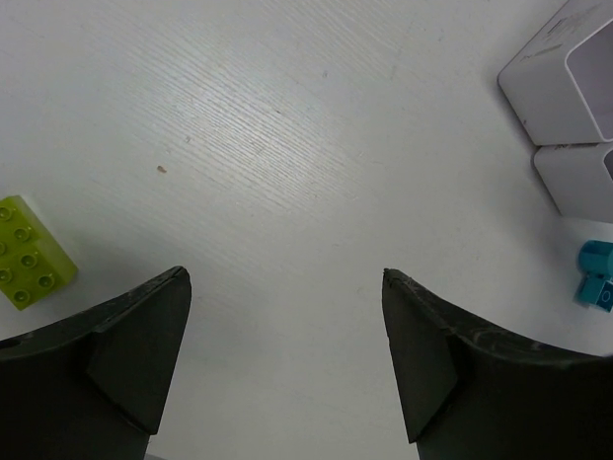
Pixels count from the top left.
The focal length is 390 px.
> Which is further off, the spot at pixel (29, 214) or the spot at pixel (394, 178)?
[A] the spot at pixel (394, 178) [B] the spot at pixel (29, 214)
A
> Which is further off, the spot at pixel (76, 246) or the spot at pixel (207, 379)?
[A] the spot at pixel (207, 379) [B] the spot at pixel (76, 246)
A
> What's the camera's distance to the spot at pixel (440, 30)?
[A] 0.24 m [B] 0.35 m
B
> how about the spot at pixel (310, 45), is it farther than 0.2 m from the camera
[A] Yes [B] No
A
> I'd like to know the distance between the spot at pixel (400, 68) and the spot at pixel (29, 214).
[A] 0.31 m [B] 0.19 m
A
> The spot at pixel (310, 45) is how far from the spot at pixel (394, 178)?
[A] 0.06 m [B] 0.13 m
B
